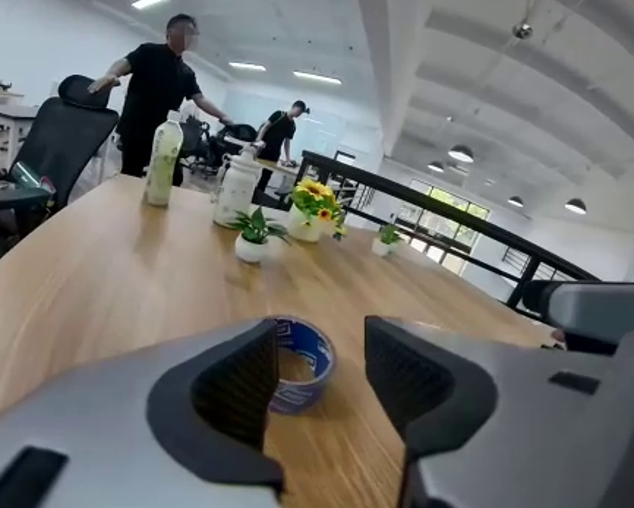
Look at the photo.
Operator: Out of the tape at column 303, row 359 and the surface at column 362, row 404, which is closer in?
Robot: the surface at column 362, row 404
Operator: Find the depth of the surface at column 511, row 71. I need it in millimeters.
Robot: 1924 millimeters
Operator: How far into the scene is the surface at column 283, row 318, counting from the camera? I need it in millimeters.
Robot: 244 millimeters
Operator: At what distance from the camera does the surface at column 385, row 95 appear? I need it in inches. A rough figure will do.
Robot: 89 inches
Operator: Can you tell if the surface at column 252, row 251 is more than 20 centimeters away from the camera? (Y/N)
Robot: Y
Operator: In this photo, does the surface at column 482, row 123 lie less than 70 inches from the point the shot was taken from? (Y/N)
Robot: N
